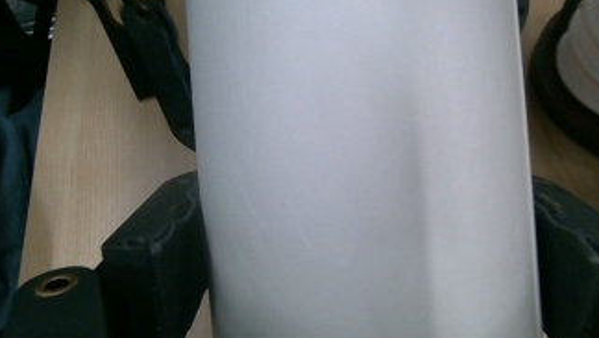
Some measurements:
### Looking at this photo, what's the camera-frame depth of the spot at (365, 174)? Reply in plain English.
Looking through the camera, the spot at (365, 174) is about 2.5 in away.

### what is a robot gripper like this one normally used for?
It is used for grasping and holding objects.

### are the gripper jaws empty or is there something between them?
There is a large pale, smooth, rounded object between them.

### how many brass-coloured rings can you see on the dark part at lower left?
Just one

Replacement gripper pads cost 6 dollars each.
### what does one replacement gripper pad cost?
6 dollars

